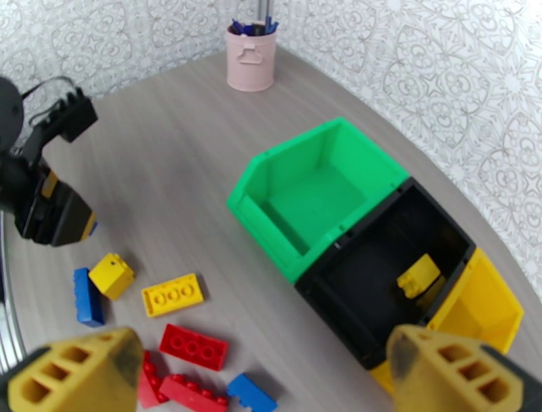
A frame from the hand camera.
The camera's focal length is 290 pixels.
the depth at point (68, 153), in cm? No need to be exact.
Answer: 39 centimeters
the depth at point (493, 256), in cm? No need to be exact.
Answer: 34 centimeters
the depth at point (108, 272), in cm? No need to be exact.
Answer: 27 centimeters
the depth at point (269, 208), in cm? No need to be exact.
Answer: 36 centimeters
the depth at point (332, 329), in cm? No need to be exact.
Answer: 25 centimeters
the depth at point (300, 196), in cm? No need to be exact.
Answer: 37 centimeters
